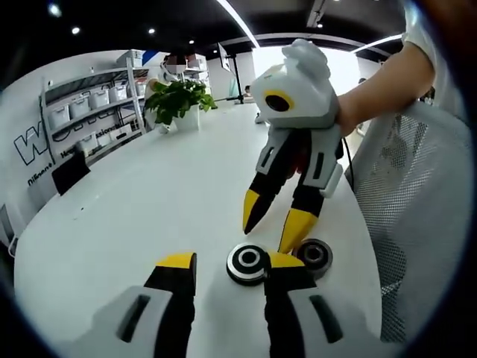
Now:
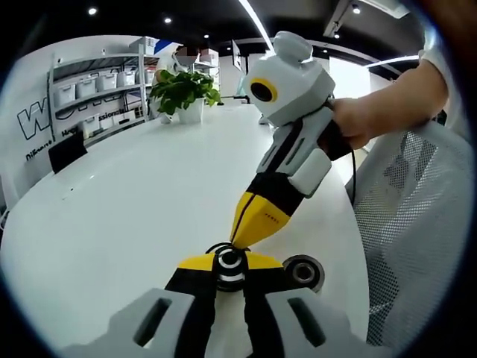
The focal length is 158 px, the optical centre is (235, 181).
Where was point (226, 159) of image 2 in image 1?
[228, 162]
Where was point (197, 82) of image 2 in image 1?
[190, 90]
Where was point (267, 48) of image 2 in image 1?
[253, 46]
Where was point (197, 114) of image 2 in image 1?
[194, 121]
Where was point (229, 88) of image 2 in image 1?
[220, 90]
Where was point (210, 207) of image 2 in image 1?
[220, 207]
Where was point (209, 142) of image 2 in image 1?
[209, 147]
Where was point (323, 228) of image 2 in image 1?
[327, 214]
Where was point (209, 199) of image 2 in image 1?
[219, 200]
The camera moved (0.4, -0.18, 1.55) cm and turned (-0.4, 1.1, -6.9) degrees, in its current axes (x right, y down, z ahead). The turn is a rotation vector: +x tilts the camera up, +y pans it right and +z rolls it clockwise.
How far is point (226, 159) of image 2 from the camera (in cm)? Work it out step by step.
Match in image 1: (228, 162)
Lens distortion: small
Corrected for the turn = (228, 162) rotated by (0.4, -1.1, 6.9) degrees = (227, 160)
Parallax in x = 227 - 226 = 1 px, too small to triangulate
Depth by eye ~ 33.4 cm
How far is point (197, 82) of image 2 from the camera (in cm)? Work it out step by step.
Match in image 1: (190, 90)
Lens distortion: too large to triangulate
Depth by eye ~ 62.8 cm
